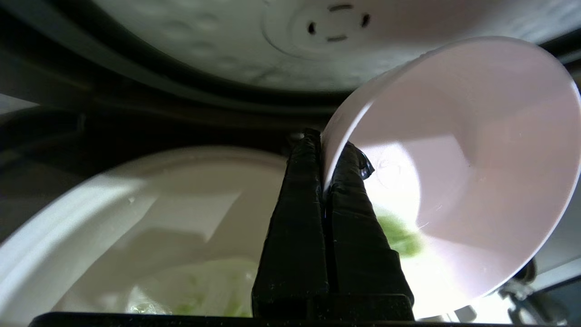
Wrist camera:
**Question:** Estimate the true distance between point 450,152 and point 409,146.
**Answer:** Looks like 2.6 centimetres.

**Question:** In this photo, does point 397,112 lie less than 6.8 centimetres from the point the shot was taken from? Return a boolean.
**Answer:** false

**Question:** the depth at point 450,152?
**Answer:** I'd estimate 17.4 centimetres.

**Question:** If I'm looking through this camera, how far away is point 443,144?
**Answer:** Maybe 17.2 centimetres.

**Question:** Estimate, in the real 3D scene, the distance from point 435,245 to point 461,274.
**Answer:** About 2.0 centimetres.

**Question:** What is the depth value of point 461,274?
**Answer:** I'd say 17.5 centimetres.

**Question:** What is the depth value of point 435,245?
**Answer:** 18.5 centimetres, roughly.

**Question:** Is point 444,225 less than 13 centimetres out from the lens? Return a boolean.
**Answer:** false

